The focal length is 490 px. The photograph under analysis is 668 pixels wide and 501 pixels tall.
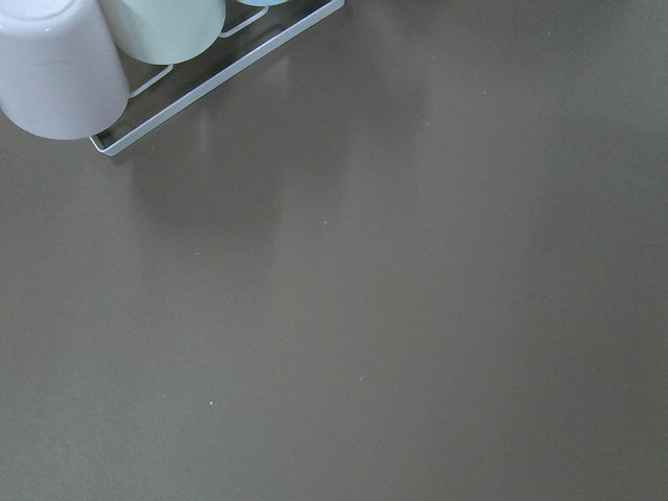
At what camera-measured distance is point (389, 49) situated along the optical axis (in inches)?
15.04

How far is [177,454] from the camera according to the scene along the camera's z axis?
37.6 centimetres

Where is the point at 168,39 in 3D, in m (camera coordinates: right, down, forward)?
(-0.097, -0.126, 0.284)

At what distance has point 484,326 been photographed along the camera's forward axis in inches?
14.62

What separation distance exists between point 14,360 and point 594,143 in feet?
1.590

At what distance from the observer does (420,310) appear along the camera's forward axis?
1.226 feet

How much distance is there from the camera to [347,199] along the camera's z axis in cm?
37.9

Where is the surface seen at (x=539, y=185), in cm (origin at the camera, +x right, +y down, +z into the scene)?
(15.7, -5.2, 37.4)

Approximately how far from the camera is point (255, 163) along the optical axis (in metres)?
0.382

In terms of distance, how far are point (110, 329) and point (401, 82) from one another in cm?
29.9

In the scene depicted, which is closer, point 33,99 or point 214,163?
point 33,99

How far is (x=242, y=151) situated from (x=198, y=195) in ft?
0.160

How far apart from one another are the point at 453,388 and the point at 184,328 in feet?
0.699

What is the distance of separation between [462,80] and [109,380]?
36.2 cm

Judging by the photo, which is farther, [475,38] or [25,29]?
[475,38]

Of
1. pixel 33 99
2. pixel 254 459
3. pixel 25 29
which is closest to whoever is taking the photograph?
pixel 25 29

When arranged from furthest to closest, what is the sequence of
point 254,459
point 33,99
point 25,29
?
point 254,459, point 33,99, point 25,29

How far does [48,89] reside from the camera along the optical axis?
0.876 ft

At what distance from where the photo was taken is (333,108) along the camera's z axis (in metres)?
0.382

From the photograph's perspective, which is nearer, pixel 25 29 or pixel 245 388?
pixel 25 29

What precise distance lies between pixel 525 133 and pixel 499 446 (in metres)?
0.241

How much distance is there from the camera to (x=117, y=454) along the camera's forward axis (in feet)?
1.238

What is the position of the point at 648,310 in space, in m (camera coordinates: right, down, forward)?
(0.239, 0.043, 0.368)
